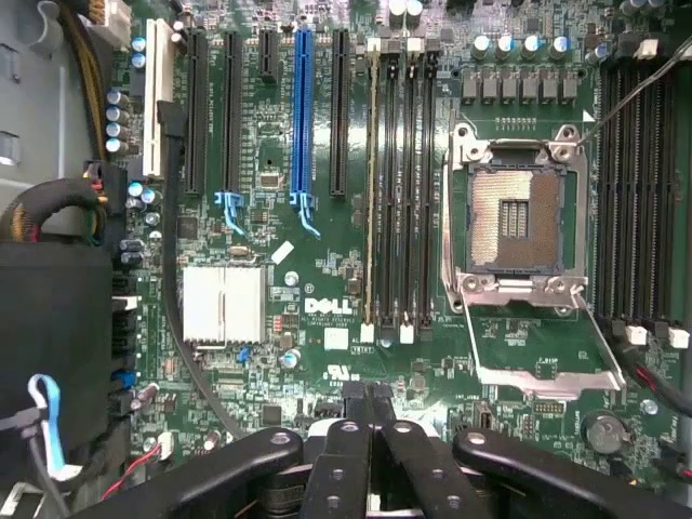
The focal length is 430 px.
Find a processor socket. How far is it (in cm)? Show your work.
Pixel: (517, 222)
Edge pixels: (514, 274), (517, 167)
Span in pixels = √((517 - 514)² + (274 - 167)²) = 107 px
True span ≈ 5.8 cm
Depth = focal length × true span / span in pixels = 430 × 5.8 / 107 = 23.3 cm
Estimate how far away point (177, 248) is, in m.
0.25
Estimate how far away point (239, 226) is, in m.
0.24
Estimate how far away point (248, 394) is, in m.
0.24
